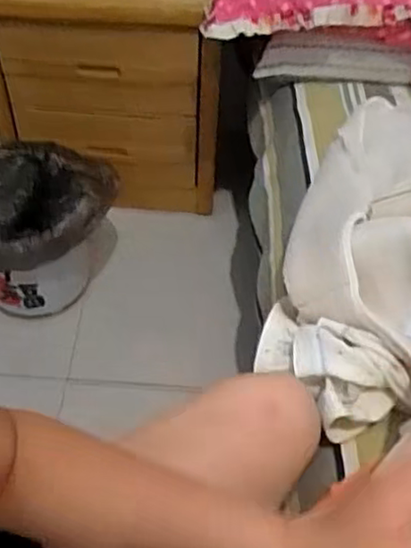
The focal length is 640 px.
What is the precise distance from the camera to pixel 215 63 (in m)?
1.215

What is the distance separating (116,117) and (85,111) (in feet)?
0.220

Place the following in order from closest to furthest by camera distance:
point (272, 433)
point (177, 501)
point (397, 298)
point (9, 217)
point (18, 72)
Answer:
point (177, 501), point (272, 433), point (397, 298), point (9, 217), point (18, 72)

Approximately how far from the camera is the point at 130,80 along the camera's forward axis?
1.283 meters

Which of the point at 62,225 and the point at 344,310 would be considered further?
the point at 62,225

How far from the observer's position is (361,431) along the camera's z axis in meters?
0.662

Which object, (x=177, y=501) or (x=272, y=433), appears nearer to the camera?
(x=177, y=501)

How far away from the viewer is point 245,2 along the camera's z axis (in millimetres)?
997

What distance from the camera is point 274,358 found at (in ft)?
2.359

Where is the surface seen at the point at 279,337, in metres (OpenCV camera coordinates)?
(0.083, 0.071, 0.730)

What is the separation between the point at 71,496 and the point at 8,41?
40.30 inches

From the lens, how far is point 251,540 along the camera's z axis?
0.424 meters

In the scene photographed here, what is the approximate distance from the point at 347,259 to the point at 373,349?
11.0 cm

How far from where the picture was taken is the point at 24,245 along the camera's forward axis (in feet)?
3.515

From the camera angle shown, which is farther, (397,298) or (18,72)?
(18,72)

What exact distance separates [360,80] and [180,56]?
344 mm

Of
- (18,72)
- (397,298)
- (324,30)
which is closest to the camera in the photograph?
(397,298)

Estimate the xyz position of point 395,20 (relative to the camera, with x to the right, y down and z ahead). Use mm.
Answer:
(284, -380, 977)

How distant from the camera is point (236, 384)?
59.3cm

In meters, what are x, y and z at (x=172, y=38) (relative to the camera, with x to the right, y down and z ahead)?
(-0.060, -0.432, 1.181)

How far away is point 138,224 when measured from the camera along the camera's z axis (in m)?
1.557

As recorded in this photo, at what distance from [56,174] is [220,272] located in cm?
44.9

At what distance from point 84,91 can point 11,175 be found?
239mm
